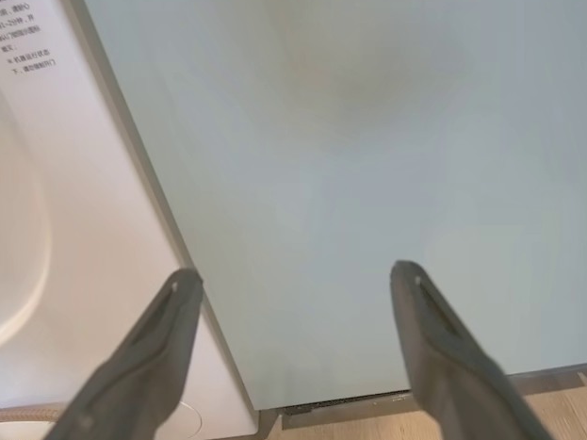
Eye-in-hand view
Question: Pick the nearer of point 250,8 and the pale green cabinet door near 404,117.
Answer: point 250,8

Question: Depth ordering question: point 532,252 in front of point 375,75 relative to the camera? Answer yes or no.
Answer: no

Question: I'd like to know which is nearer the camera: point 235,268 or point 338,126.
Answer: point 338,126

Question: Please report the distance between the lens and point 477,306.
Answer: 43.0 cm

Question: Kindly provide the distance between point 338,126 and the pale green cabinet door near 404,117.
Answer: 4.5 cm

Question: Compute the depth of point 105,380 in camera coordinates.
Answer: 7.6 cm

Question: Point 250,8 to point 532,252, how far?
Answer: 30.1 cm

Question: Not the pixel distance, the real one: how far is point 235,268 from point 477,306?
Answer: 22.7 cm

